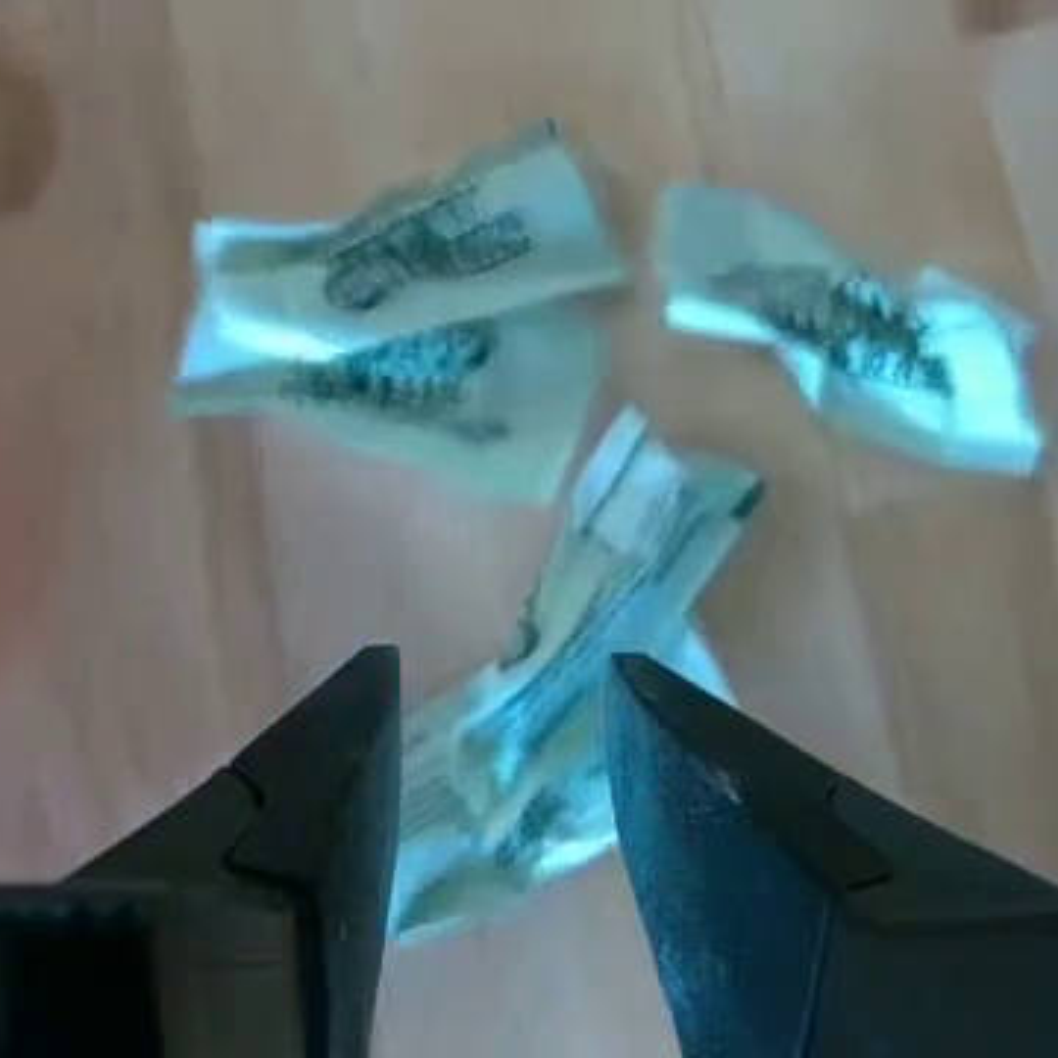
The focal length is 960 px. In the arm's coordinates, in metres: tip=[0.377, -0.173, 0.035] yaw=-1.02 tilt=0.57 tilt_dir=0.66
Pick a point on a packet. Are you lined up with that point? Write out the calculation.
Packet: at (903, 354)
Spot straight below the gripper: (517, 710)
Error right in the image: about 0.058 m
Error up in the image: about 0.050 m
Image right, in the arm's axes = (cos(yaw), sin(yaw)) = (cos(-1.02), sin(-1.02)) = (0.523, -0.852)
Image up, in the arm's axes = (-sin(yaw), cos(yaw)) = (0.852, 0.523)
Move = error right * image right + error up * image up = 0.058 * (0.523, -0.852) + 0.050 * (0.852, 0.523) = (0.073, -0.023) m
Target = tip + move = (0.377, -0.173) + (0.073, -0.023) = (0.450, -0.196) m
Length of the move = sqrt(0.073^2 + (-0.023)^2) = 0.077 m
Lined up (within 0.02 m)? 0.077 >= 0.02, so no
